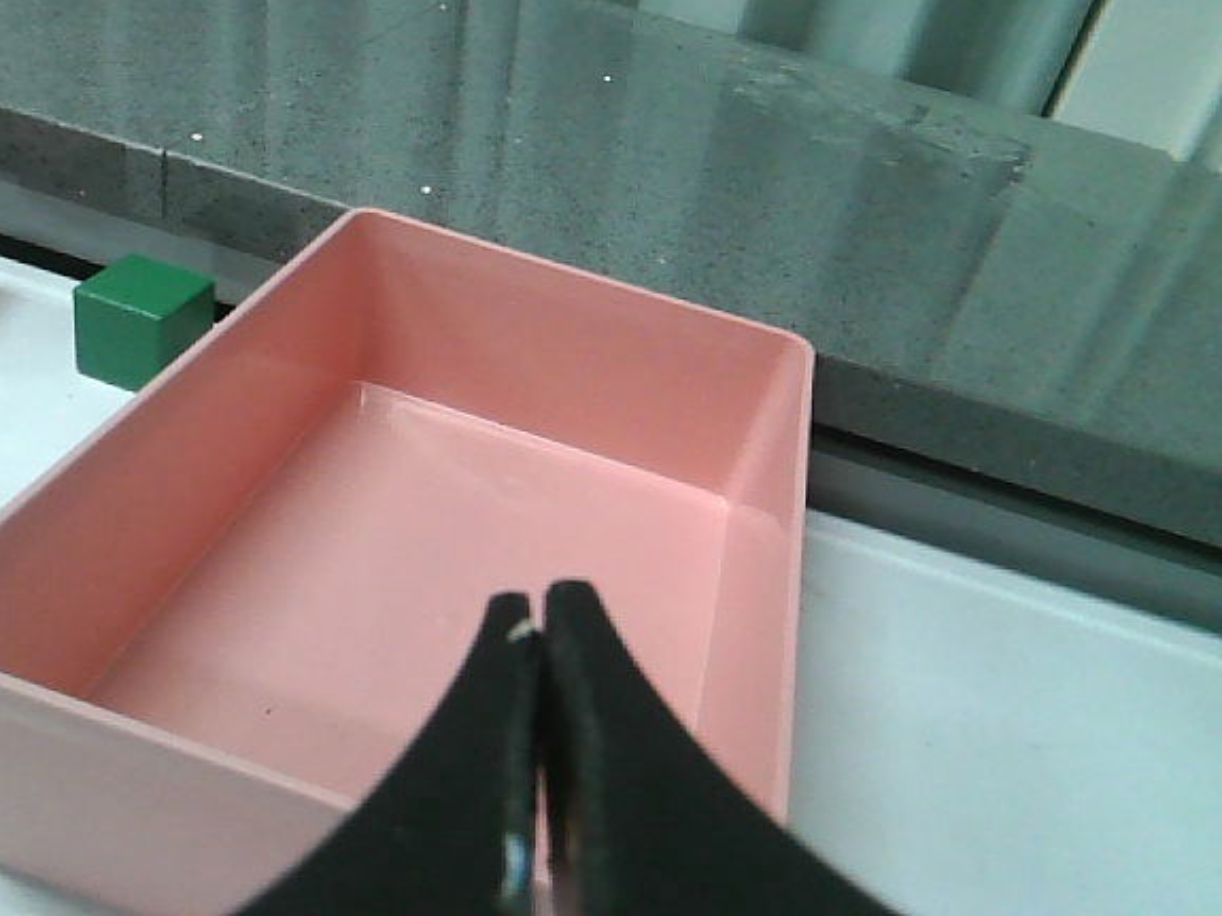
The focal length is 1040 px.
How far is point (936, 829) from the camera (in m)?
0.409
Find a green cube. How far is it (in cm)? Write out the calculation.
Position in the image: (143, 309)
Edges: (117, 385), (156, 262)
Size in the image = √((156 − 117)² + (385 − 262)²) = 129 px
Real size ≈ 6.6 cm
Depth = focal length × real size / size in the image = 1040 × 6.6 / 129 = 53.2 cm
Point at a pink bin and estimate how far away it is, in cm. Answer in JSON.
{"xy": [181, 655], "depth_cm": 39.4}
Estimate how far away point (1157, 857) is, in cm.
42.0
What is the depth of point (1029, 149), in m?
0.921
